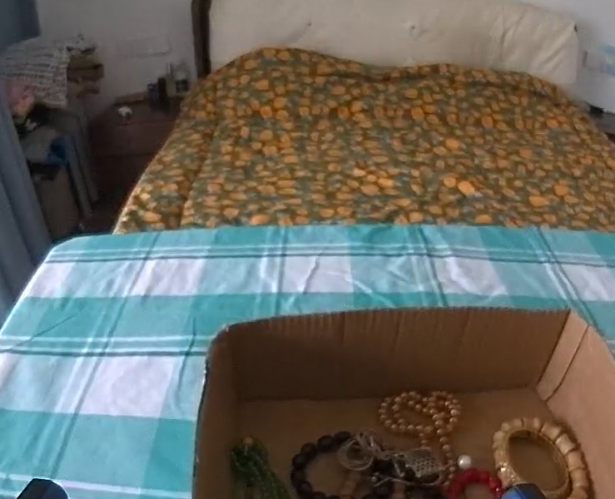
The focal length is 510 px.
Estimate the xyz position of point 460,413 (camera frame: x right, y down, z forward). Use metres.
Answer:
(0.131, 0.135, 0.406)

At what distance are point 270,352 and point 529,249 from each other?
0.418m

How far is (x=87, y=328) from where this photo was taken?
20.10 inches

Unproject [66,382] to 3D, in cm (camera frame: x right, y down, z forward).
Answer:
(-23.1, 12.1, 44.2)

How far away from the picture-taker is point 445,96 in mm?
1976

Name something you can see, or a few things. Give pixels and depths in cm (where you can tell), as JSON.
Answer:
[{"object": "dark bead bracelet", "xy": [328, 470]}, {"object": "beige bead necklace", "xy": [418, 413]}, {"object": "open cardboard box", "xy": [602, 371], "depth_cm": 34.1}, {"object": "bed", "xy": [411, 145], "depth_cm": 172.2}, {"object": "green bead necklace", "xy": [260, 496]}, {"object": "teal checked tablecloth", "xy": [118, 371], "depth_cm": 45.6}]

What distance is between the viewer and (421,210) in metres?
1.329

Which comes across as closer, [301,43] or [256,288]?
[256,288]

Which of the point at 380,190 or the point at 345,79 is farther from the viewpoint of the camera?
the point at 345,79

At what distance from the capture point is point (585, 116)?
80.33 inches

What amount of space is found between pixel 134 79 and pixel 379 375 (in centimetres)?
232.7

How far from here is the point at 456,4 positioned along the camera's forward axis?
80.14 inches

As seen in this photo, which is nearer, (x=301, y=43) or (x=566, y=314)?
(x=566, y=314)

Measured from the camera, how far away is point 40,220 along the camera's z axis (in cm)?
181.7

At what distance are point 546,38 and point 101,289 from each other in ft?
7.464

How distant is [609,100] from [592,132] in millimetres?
691

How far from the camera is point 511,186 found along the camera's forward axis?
1.478 m

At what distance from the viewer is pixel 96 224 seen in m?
2.254
